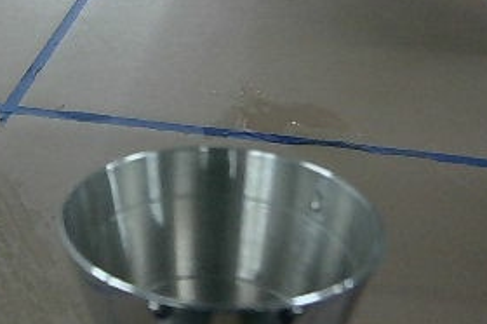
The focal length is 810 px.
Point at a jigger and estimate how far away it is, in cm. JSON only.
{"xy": [206, 319], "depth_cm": 18.3}
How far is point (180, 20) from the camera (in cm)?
72.3
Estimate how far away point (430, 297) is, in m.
0.41
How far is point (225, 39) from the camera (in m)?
0.69
